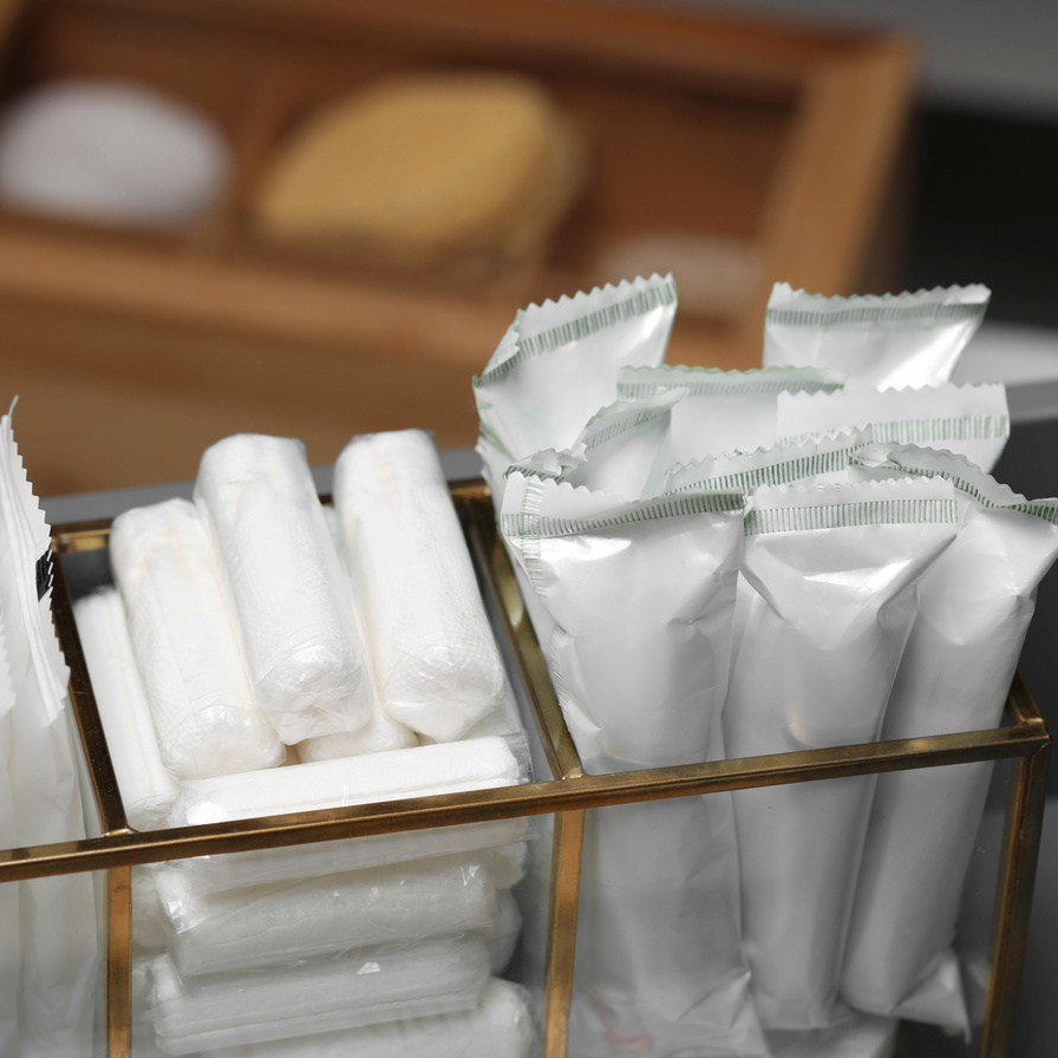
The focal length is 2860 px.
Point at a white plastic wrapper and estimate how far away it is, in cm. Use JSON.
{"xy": [942, 703], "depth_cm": 45.5}
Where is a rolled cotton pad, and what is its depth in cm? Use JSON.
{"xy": [415, 586], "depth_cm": 45.8}
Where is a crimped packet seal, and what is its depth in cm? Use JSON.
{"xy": [875, 333], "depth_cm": 48.1}
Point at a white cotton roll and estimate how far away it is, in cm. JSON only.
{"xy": [325, 914], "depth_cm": 44.1}
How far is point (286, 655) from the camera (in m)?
0.441
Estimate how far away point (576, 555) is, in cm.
43.8
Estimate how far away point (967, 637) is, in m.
0.448
